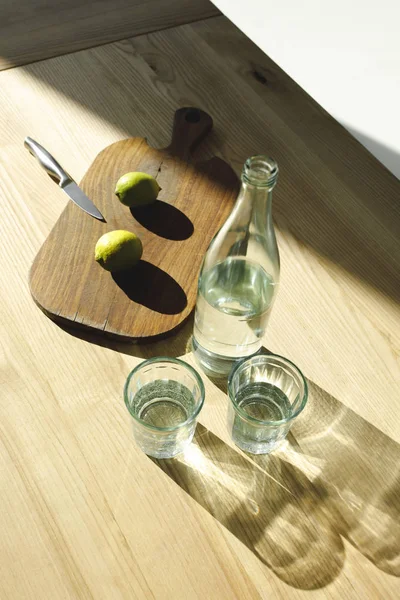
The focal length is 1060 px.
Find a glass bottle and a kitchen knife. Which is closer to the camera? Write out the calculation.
Glass bottle: at (238, 276), depth ≈ 114.9 cm
Kitchen knife: at (62, 178), depth ≈ 132.6 cm
Compare the depths: 114.9 < 132.6
Closer to the camera: glass bottle
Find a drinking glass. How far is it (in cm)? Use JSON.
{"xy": [163, 405], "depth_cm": 111.6}
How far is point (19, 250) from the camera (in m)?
1.26
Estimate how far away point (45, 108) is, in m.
1.45
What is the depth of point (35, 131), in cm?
141.3
